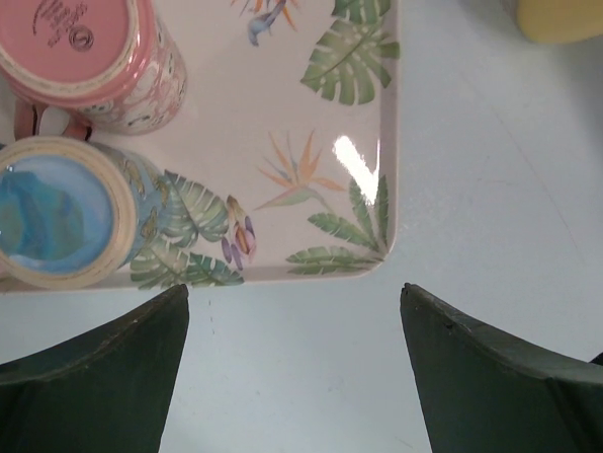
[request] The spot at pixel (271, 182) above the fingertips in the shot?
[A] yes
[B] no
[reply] [A] yes
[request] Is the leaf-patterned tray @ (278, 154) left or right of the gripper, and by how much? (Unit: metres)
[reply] Left by 0.015 metres
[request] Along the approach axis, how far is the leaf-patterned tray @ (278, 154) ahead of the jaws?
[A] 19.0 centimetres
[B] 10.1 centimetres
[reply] [A] 19.0 centimetres
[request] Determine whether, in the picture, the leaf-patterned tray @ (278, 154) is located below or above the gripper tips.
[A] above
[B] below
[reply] [A] above
